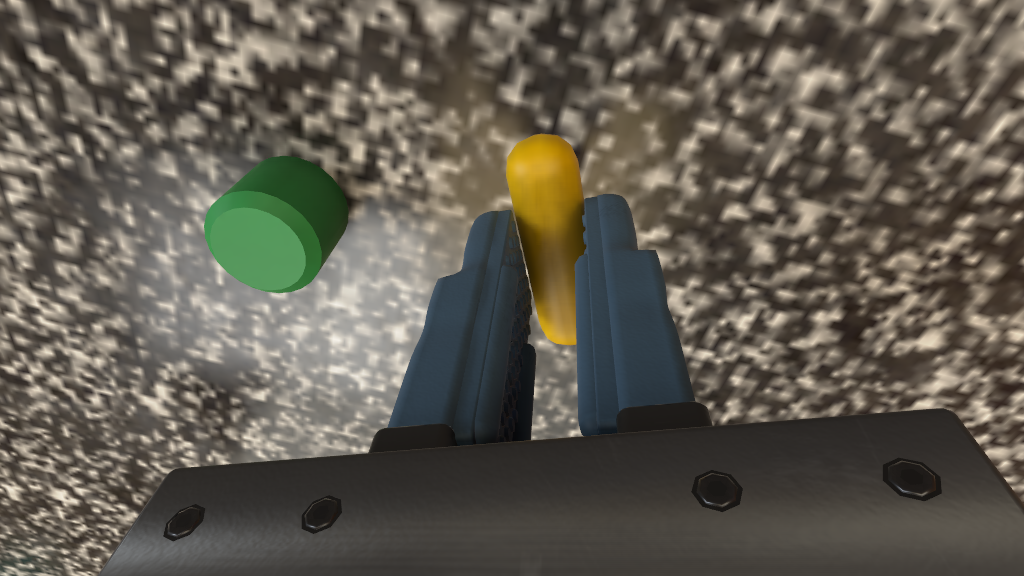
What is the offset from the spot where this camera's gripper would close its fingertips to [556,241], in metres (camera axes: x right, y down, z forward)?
(-0.001, -0.002, -0.009)

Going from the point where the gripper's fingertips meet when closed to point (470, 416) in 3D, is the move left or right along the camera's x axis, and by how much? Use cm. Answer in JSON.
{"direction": "left", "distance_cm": 1.8}

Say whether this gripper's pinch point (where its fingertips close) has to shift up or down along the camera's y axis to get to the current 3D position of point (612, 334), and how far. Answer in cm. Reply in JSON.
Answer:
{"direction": "down", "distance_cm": 1.8}

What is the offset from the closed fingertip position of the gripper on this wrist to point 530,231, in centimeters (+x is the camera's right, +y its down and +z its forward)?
(-0.7, -0.4, -0.9)

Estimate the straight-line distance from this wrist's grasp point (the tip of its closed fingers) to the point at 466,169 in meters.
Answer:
0.070

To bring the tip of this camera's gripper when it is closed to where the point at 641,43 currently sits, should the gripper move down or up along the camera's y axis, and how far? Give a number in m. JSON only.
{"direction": "up", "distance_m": 0.066}

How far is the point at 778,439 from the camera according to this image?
6.2 cm

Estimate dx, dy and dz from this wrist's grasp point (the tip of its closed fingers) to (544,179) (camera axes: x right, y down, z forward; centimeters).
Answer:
(-0.4, -1.5, -1.8)

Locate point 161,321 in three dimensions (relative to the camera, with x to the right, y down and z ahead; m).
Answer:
(-0.158, 0.015, 0.260)

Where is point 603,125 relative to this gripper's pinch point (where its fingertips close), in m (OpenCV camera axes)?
(0.019, -0.045, 0.042)

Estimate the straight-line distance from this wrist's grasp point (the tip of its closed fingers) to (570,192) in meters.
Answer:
0.019

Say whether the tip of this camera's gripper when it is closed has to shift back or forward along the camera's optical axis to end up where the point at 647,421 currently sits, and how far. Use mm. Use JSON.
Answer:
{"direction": "back", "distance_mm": 75}

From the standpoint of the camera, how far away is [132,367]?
0.911ft

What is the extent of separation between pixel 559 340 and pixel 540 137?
0.057 metres

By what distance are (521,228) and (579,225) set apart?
1.5cm

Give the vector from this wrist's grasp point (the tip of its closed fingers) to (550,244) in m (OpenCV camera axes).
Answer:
(-0.002, -0.001, -0.008)

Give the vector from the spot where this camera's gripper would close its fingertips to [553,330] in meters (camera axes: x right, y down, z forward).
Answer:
(0.000, 0.022, 0.008)

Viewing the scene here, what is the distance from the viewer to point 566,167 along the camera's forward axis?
0.446 ft

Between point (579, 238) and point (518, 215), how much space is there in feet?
0.054

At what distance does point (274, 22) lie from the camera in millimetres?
184
